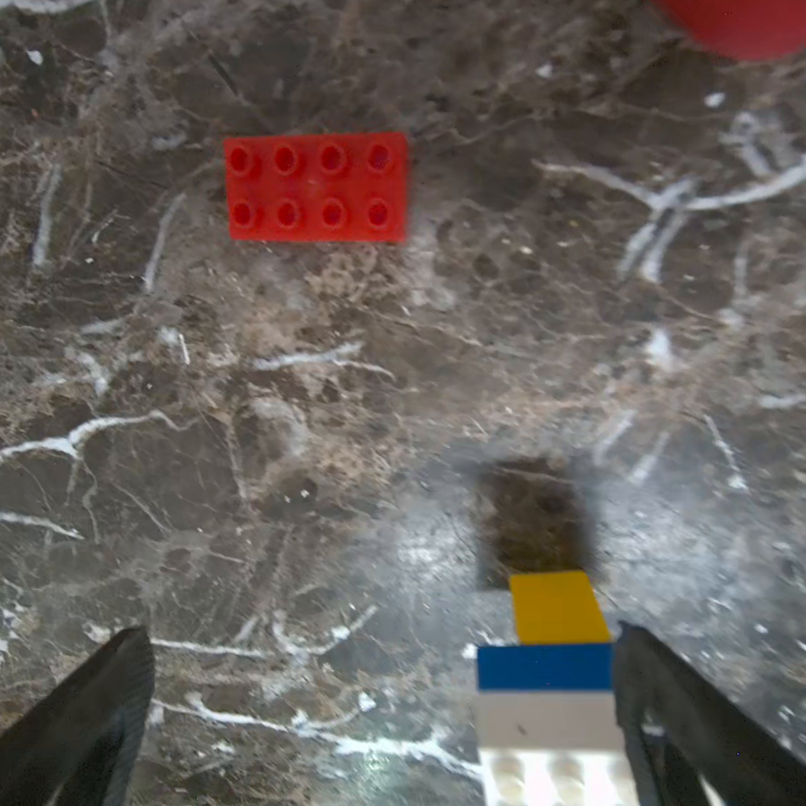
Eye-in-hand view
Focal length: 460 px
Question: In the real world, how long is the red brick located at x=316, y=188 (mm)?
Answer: Maybe 64 mm.

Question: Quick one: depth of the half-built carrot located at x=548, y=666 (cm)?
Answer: Around 15.5 cm.

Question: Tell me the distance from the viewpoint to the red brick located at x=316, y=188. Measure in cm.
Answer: It's about 15.8 cm away.

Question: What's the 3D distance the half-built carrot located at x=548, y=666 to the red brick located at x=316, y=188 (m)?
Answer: About 0.171 m, straight-line.

